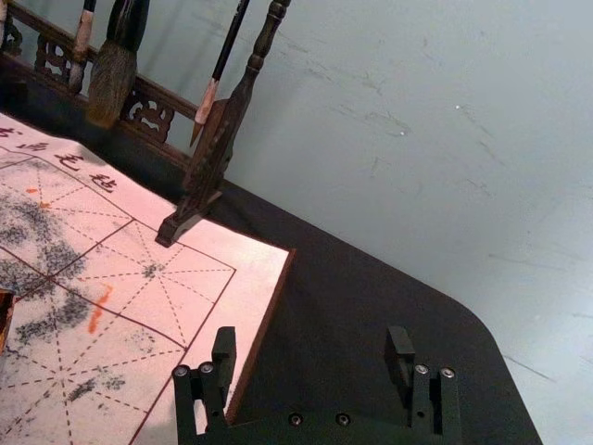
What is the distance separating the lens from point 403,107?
1.316 ft

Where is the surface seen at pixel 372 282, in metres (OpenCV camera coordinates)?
(0.089, 0.068, 0.417)

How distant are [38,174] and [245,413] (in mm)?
252

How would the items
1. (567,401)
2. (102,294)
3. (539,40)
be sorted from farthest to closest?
(567,401) → (539,40) → (102,294)

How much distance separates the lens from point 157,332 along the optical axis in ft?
0.780

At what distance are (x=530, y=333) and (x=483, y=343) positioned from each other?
125mm

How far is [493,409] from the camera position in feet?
1.074

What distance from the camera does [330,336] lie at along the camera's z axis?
0.309m

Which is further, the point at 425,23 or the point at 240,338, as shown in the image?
the point at 425,23

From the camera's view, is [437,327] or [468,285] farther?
[468,285]

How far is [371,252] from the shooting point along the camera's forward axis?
1.561 feet

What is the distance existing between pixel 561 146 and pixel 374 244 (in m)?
0.231

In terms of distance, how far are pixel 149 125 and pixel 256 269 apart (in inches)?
6.45

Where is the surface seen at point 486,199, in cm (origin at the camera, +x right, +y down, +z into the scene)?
(22.7, -2.7, 42.7)

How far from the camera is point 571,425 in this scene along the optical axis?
0.535 m

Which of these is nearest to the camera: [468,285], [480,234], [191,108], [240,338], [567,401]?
[240,338]

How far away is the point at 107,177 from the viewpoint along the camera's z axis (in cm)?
34.5

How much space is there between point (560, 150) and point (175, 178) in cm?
42.3

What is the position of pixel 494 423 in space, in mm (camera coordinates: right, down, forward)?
(173, 174, 312)

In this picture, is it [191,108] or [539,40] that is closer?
[191,108]

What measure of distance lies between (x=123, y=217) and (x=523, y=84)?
0.413 metres

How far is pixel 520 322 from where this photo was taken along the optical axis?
0.485m

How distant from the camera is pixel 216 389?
0.424ft
